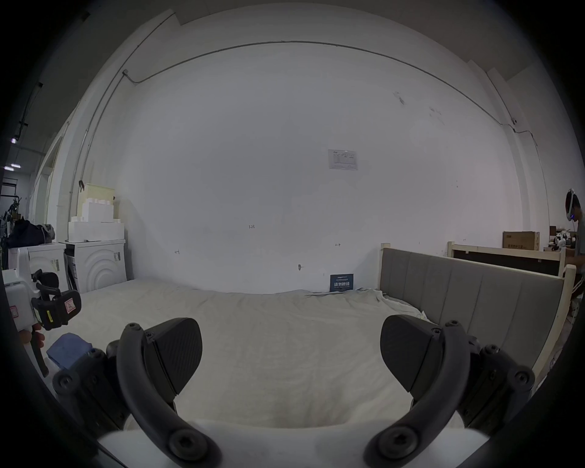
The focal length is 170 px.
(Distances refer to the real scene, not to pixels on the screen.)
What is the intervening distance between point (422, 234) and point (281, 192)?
4.006ft

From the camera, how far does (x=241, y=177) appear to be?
1197 millimetres

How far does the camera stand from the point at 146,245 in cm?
119.6

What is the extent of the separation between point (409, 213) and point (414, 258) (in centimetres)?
64.1

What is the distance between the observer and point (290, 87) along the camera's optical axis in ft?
3.90

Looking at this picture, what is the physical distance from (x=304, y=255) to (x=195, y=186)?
1004 mm

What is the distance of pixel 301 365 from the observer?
44.1cm

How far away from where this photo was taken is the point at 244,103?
3.912 feet

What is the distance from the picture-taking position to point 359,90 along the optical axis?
118.5 cm

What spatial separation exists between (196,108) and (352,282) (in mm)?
2056

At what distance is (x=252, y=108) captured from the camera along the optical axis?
1193 mm

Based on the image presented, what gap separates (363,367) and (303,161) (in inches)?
48.97

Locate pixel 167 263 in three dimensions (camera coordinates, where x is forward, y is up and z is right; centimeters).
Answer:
(119.7, -24.2, -105.0)

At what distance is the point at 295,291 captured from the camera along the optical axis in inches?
46.79

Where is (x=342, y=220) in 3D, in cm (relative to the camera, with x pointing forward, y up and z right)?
(120.6, 9.9, 35.6)

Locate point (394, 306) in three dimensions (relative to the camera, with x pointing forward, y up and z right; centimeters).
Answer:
(74.1, -37.1, 51.9)

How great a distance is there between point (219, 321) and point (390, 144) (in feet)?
5.67

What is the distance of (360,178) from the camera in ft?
3.95
